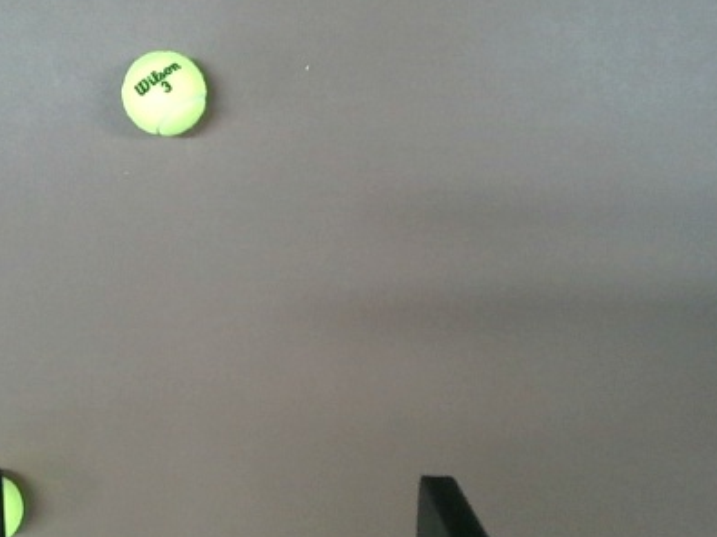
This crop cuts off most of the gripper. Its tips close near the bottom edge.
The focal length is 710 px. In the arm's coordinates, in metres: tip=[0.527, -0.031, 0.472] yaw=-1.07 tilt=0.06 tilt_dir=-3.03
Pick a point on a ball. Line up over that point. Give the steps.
Ball: at (164, 91)
Going straight down, the gripper lands at: (256, 244)
Offset right in the image ≈ -0.069 m
Offset up in the image ≈ 0.132 m
Image right, in the arm's axes = (cos(yaw), sin(yaw)) = (cos(-1.07), sin(-1.07)) = (0.480, -0.877)
Image up, in the arm's axes = (-sin(yaw), cos(yaw)) = (0.877, 0.480)
Move = offset right * image right + offset up * image up = -0.069 * (0.480, -0.877) + 0.132 * (0.877, 0.480) = (0.083, 0.124) m
Goal = tip + move = (0.527, -0.031) + (0.083, 0.124) = (0.610, 0.093) m
Length of the move = sqrt(0.083^2 + 0.124^2) = 0.149 m
Lined up already (within 0.02 m)? 0.149 >= 0.02, so no
